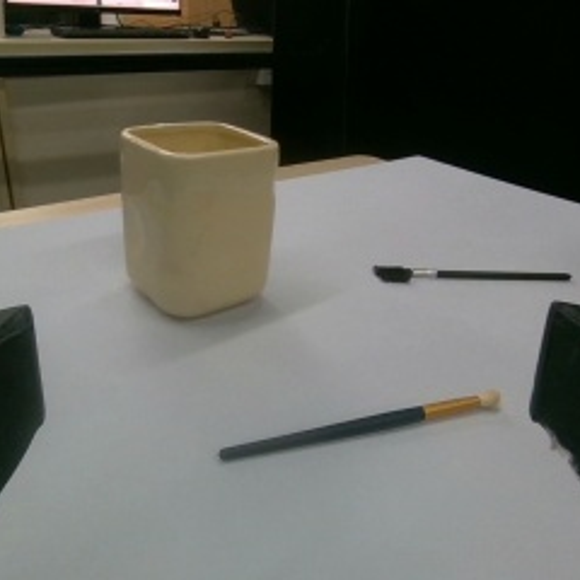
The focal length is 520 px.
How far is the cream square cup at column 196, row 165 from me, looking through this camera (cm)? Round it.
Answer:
About 29 centimetres from the camera.
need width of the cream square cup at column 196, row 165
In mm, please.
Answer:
About 96 millimetres.
